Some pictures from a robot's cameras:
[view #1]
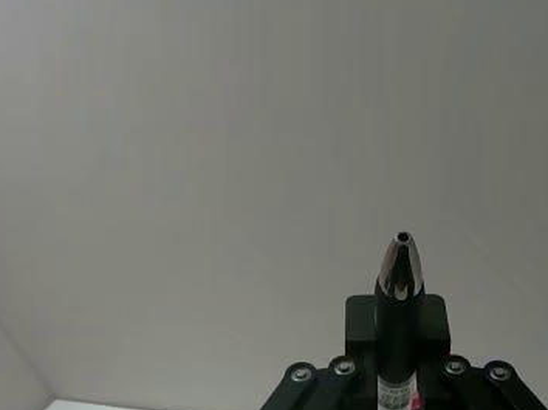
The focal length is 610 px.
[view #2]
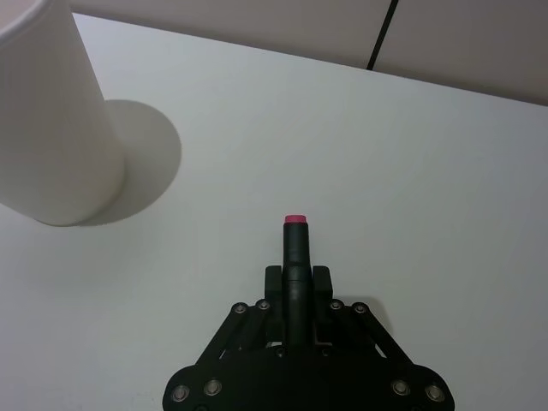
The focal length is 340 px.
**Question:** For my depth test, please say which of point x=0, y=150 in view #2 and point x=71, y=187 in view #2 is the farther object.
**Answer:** Of the pair point x=0, y=150 in view #2 and point x=71, y=187 in view #2, the one farther out is point x=71, y=187 in view #2.

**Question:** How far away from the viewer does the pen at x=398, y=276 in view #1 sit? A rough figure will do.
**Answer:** As far as I can tell, the pen at x=398, y=276 in view #1 is 14 cm from the camera.

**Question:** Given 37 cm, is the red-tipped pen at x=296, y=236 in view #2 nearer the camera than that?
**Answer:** yes

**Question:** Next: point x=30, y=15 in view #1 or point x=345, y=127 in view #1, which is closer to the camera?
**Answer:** Of point x=30, y=15 in view #1 and point x=345, y=127 in view #1, the lower depth value goes to point x=345, y=127 in view #1.

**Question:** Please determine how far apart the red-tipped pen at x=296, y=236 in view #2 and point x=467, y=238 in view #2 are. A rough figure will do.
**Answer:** The real-world distance between the red-tipped pen at x=296, y=236 in view #2 and point x=467, y=238 in view #2 is approximately 11 cm.

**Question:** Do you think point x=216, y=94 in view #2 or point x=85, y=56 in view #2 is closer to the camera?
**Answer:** Between point x=216, y=94 in view #2 and point x=85, y=56 in view #2, the one that comes first in depth is point x=85, y=56 in view #2.

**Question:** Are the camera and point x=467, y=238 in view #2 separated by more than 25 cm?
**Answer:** no

